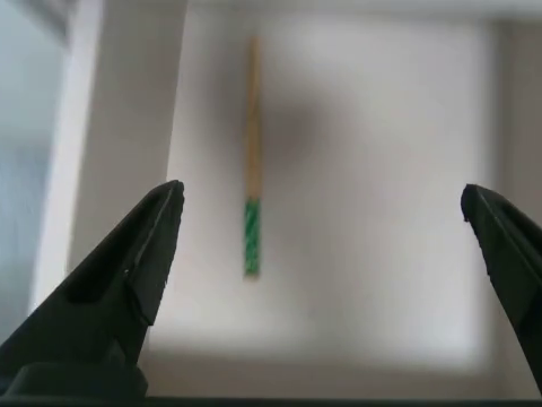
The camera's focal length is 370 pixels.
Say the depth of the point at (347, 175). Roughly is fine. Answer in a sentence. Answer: Seen from the camera, the point at (347, 175) lies at a depth of 342 mm.
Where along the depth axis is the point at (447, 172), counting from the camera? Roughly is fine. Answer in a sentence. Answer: The depth of the point at (447, 172) is 328 mm.
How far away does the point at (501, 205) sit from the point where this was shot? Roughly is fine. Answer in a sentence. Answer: The distance from the camera to the point at (501, 205) is 101 mm.
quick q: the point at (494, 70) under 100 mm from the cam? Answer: no
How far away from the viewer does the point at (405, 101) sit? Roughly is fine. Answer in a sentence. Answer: The point at (405, 101) sits 336 mm from the camera.
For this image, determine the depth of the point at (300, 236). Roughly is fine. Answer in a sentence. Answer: In this image, the depth of the point at (300, 236) is roughly 348 mm.
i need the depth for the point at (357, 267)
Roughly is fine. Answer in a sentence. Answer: The distance between the lens and the point at (357, 267) is 341 mm.
